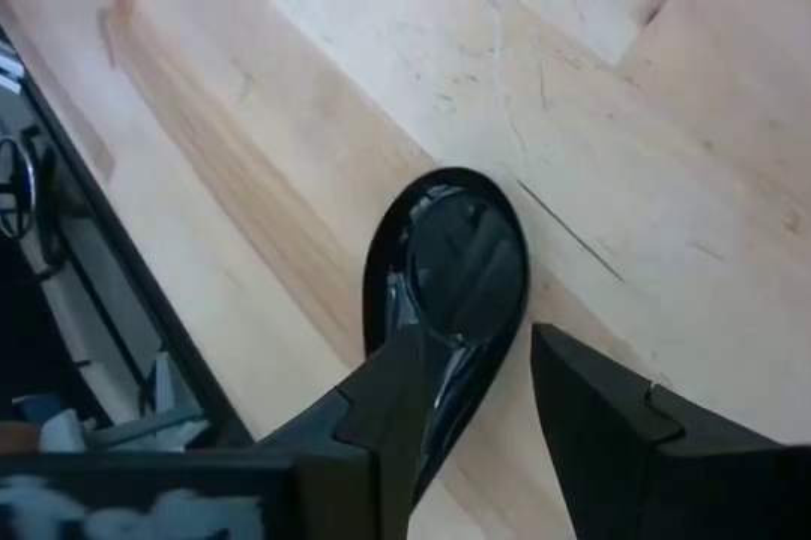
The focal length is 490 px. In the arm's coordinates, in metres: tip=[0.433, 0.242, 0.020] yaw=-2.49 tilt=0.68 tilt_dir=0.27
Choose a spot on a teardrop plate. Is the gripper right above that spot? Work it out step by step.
Teardrop plate: pixel (452, 278)
Spot straight below the gripper: (522, 334)
Error right in the image ≈ -0.019 m
Error up in the image ≈ 0.013 m
Image right, in the arm's axes = (cos(yaw), sin(yaw)) = (cos(-2.49), sin(-2.49)) = (-0.795, -0.606)
Image up, in the arm's axes = (-sin(yaw), cos(yaw)) = (0.606, -0.795)
Move = error right × image right + error up × image up = -0.019 × (-0.795, -0.606) + 0.013 × (0.606, -0.795) = (0.023, 0.001) m
New position = tip + move = (0.433, 0.242) + (0.023, 0.001) = (0.456, 0.243) m
Length of the move = √(0.023² + 0.001²) = 0.023 m
Lined up (within 0.02 m)? 0.023 ≥ 0.02, so no
